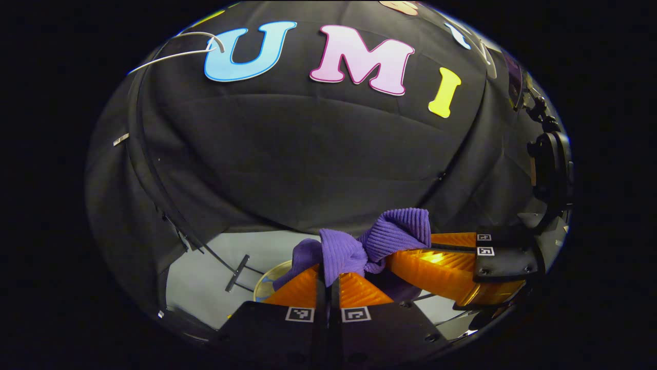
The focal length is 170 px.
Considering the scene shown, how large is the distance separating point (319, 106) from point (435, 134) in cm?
36.7

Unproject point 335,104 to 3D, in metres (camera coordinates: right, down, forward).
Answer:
(0.020, -0.236, 0.370)

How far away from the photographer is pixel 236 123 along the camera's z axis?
0.376m

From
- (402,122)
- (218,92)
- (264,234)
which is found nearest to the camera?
(218,92)

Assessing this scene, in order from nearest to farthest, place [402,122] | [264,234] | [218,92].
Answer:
[218,92] → [402,122] → [264,234]

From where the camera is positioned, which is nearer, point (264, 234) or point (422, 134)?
point (422, 134)

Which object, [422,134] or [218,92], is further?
[422,134]

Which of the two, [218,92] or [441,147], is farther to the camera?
[441,147]

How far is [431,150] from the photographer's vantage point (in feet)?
1.496

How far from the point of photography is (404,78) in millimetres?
326

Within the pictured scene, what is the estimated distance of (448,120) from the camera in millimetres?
383

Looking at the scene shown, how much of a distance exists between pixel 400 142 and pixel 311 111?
28.3 centimetres

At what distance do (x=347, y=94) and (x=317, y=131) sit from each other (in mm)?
140

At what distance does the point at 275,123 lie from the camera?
1.281 feet

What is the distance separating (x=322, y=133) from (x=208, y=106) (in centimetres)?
34.8

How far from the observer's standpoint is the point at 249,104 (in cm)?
34.5

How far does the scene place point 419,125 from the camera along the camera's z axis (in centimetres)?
41.3

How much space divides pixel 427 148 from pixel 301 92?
423 mm

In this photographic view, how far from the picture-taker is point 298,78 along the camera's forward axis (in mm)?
324

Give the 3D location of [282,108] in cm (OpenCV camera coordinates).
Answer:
(-11.7, -22.5, 36.4)

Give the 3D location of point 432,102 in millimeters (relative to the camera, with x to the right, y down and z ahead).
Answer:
(322, -291, 368)

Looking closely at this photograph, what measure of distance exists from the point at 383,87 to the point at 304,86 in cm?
21.1

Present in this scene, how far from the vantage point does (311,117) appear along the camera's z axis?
390 mm
